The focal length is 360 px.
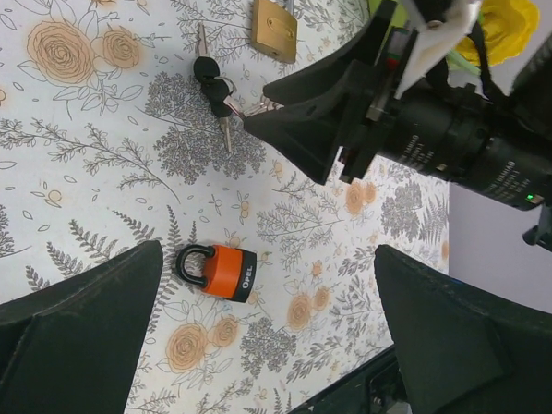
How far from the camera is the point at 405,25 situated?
0.710 feet

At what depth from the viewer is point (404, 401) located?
23.45 inches

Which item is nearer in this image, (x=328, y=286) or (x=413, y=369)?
(x=413, y=369)

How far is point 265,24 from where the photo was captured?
1.128 ft

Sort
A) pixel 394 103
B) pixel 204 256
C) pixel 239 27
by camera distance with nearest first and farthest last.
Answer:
pixel 394 103, pixel 204 256, pixel 239 27

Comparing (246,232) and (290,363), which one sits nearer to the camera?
(246,232)

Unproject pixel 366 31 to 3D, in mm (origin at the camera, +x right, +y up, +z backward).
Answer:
(56, 109, -226)

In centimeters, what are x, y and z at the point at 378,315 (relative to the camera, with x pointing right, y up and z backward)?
(15.2, -16.2, -54.2)

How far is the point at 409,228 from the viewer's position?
0.619 meters

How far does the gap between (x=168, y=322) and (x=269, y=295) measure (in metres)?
0.115

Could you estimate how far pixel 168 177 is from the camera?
0.942 ft

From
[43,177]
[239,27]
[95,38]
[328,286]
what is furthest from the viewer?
[328,286]

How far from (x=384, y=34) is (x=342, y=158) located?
89mm

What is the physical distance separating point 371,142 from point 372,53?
0.207 ft

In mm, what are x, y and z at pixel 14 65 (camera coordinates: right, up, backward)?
(-157, 85, -212)

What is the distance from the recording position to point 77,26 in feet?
0.775

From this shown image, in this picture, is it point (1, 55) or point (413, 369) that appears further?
point (1, 55)

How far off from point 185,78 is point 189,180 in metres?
0.084

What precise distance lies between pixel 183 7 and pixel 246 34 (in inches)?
2.77

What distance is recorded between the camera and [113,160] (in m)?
0.255

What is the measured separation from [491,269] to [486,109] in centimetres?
64.2

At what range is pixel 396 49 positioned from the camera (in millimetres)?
203

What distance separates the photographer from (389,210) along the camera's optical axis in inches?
22.15
